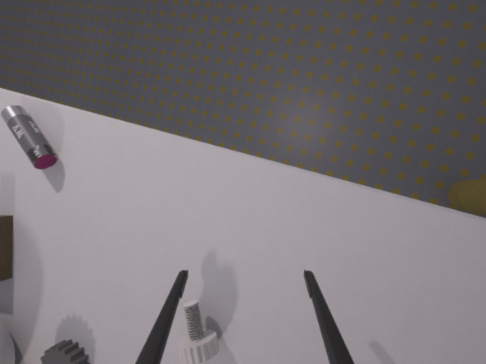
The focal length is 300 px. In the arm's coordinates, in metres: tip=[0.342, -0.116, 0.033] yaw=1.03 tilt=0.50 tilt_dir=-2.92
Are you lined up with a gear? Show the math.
Gear: pixel (65, 359)
Where the gripper would land: (266, 256)
Offset right in the image ≈ -0.182 m
Offset up in the image ≈ -0.105 m
Image right, in the arm's axes = (cos(yaw), sin(yaw)) = (cos(1.03), sin(1.03)) = (0.515, 0.857)
Image up, in the arm's axes = (-sin(yaw), cos(yaw)) = (-0.857, 0.515)
Move = offset right × image right + offset up × image up = -0.182 × (0.515, 0.857) + (-0.105) × (-0.857, 0.515) = (-0.004, -0.210) m
Goal = tip + move = (0.342, -0.116) + (-0.004, -0.210) = (0.338, -0.326) m
Length of the move = √((-0.004)² + (-0.210)²) = 0.210 m
Lined up (within 0.02 m)? 0.210 ≥ 0.02, so no
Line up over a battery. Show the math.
Battery: pixel (29, 137)
Where the gripper would land: (266, 256)
Offset right in the image ≈ -0.229 m
Offset up in the image ≈ 0.094 m
Image right, in the arm's axes = (cos(yaw), sin(yaw)) = (cos(1.03), sin(1.03)) = (0.515, 0.857)
Image up, in the arm's axes = (-sin(yaw), cos(yaw)) = (-0.857, 0.515)
Move = offset right × image right + offset up × image up = -0.229 × (0.515, 0.857) + 0.094 × (-0.857, 0.515) = (-0.198, -0.148) m
Goal = tip + move = (0.342, -0.116) + (-0.198, -0.148) = (0.144, -0.264) m
Length of the move = √((-0.198)² + (-0.148)²) = 0.247 m
Lined up before moving (within 0.02 m)? 0.247 ≥ 0.02, so no
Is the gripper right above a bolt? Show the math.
Bolt: pixel (198, 338)
Where the gripper would land: (266, 256)
Offset right in the image ≈ -0.046 m
Offset up in the image ≈ -0.060 m
Image right, in the arm's axes = (cos(yaw), sin(yaw)) = (cos(1.03), sin(1.03)) = (0.515, 0.857)
Image up, in the arm's axes = (-sin(yaw), cos(yaw)) = (-0.857, 0.515)
Move = offset right × image right + offset up × image up = -0.046 × (0.515, 0.857) + (-0.060) × (-0.857, 0.515) = (0.028, -0.070) m
Goal = tip + move = (0.342, -0.116) + (0.028, -0.070) = (0.370, -0.186) m
Length of the move = √(0.028² + (-0.070)²) = 0.075 m
Lined up (within 0.02 m)? 0.075 ≥ 0.02, so no
